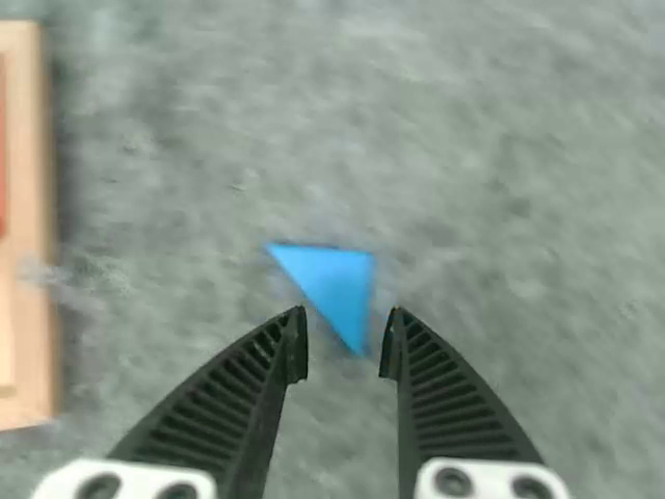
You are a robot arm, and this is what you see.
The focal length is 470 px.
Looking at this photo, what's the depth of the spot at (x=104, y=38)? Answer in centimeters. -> approx. 15.3 centimeters
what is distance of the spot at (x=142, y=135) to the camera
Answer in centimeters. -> approx. 15.3 centimeters
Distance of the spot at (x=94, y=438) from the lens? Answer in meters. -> approx. 0.143 meters
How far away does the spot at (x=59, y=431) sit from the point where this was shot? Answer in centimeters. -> approx. 14.2 centimeters
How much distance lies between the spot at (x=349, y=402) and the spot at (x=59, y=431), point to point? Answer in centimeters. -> approx. 8.9 centimeters
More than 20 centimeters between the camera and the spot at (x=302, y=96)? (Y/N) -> N
